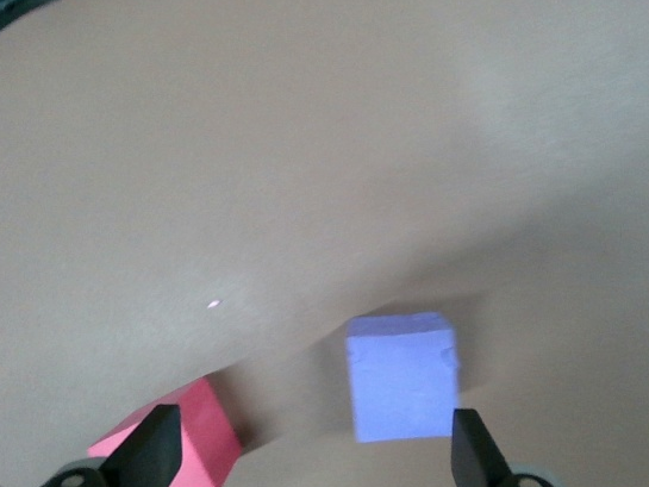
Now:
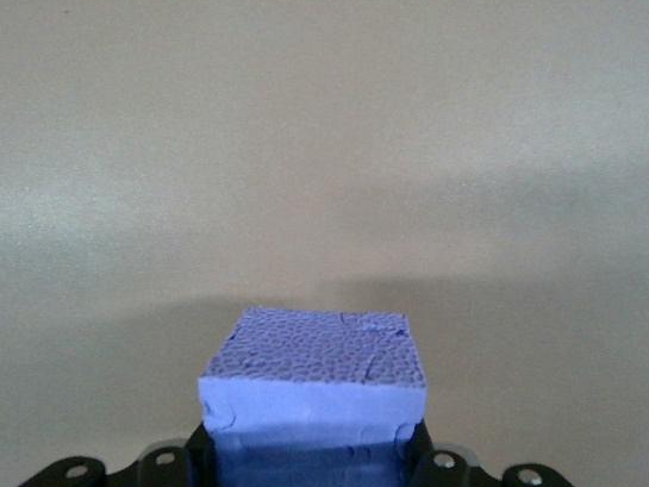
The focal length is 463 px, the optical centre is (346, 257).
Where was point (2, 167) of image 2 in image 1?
[334, 246]
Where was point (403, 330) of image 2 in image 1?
moved
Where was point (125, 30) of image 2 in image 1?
[385, 114]
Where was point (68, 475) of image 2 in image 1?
on the gripper
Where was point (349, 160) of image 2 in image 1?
[580, 138]
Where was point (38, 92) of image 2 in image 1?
[341, 183]
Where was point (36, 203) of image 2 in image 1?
[365, 263]
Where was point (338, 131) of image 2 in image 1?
[564, 120]
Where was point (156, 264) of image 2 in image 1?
[467, 274]
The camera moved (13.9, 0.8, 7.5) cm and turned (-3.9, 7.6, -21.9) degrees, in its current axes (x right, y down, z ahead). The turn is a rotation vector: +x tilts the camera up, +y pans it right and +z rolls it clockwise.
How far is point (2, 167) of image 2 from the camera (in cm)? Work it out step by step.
In image 1: (334, 246)
Lens distortion: small
Corrected for the turn = (334, 246) rotated by (3.9, -7.6, 21.9) degrees = (284, 199)
Shift in x = 284 - 2 = 282 px
Pixels from centre = 284 - 346 = -62 px
Depth = (focal length * move right - pixels from centre * move ahead) / shift = (463 * 13.9 - (-62) * 7.5) / 282 = (6435.7 - (-465)) / 282 = 6900.7 / 282 = 24.5 cm
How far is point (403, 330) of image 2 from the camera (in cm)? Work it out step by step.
In image 1: it moved, so can't triangulate
Depth: about 15.6 cm
